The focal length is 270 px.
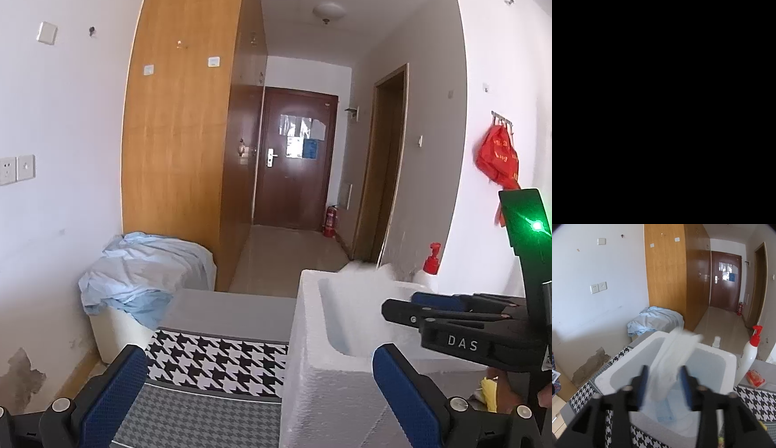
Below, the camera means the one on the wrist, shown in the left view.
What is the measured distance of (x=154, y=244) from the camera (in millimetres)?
1342

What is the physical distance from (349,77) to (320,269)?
9.333 ft

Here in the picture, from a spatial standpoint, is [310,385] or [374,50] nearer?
[310,385]

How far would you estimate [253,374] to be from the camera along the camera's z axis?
0.348m

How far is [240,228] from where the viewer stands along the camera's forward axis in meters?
2.442

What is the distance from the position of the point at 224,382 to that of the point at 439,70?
204.0cm

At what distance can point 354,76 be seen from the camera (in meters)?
3.386

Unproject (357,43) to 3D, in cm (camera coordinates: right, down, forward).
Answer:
(97.5, -216.2, 260.1)

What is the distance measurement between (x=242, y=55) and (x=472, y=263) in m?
1.882

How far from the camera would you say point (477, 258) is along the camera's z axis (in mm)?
1359

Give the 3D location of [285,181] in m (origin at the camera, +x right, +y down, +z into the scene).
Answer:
(0.136, -0.614, 3.901)

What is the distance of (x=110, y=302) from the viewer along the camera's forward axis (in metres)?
0.954

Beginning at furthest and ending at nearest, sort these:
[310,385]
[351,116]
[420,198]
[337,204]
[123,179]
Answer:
1. [337,204]
2. [351,116]
3. [420,198]
4. [123,179]
5. [310,385]

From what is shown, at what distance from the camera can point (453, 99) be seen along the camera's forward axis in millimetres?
1273

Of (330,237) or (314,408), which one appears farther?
(330,237)

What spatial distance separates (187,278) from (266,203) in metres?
2.873

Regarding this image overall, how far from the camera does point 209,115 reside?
4.223 ft

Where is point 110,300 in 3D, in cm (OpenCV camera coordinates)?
(-69.2, 29.9, 95.4)

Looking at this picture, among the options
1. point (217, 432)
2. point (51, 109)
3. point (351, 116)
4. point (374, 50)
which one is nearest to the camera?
point (217, 432)

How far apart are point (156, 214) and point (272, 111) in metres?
2.797

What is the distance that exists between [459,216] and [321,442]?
1.523 meters

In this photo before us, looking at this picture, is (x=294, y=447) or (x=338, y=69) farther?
(x=338, y=69)

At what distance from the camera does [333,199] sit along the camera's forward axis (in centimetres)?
396.9
